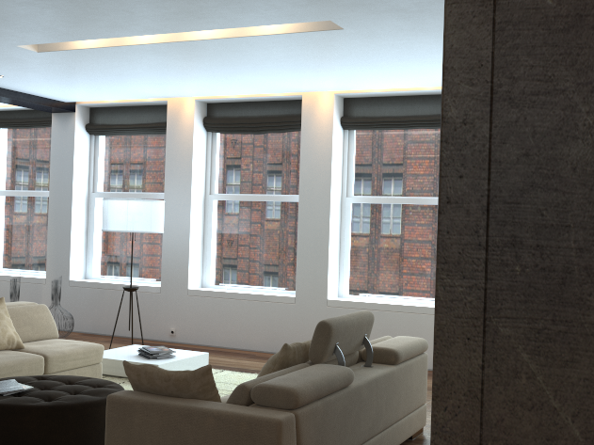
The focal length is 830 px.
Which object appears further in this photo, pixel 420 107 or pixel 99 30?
pixel 420 107

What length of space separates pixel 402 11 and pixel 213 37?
176 cm

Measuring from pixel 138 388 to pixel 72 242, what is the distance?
6.99m

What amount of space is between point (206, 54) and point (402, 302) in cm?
370

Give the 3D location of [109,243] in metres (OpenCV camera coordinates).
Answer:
(-2.50, 0.28, 11.10)

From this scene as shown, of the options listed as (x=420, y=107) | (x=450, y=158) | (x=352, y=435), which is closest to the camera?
(x=450, y=158)

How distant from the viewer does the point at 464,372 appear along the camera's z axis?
1.70 metres

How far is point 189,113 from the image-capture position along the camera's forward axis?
1023 cm

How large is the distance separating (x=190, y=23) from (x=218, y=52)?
40.2 inches

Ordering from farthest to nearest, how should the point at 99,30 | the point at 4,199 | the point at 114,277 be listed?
the point at 4,199 > the point at 114,277 > the point at 99,30

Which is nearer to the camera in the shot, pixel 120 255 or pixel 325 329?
pixel 325 329

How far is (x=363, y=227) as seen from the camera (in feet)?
31.6

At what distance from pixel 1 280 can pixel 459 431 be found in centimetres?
1070

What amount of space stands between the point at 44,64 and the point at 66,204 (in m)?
3.17

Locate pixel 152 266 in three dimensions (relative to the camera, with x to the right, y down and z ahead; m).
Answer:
(-1.88, 0.57, 10.81)

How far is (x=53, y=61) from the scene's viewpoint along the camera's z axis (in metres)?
8.00

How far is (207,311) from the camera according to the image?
10073mm

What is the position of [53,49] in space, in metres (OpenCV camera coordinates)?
(-2.21, -1.57, 7.51)

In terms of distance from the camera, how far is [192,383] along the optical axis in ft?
13.8

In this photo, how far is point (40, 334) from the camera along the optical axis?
7.42m

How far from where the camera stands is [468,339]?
169 cm

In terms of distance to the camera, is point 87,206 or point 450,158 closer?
point 450,158

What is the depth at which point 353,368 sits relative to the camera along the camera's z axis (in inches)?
211
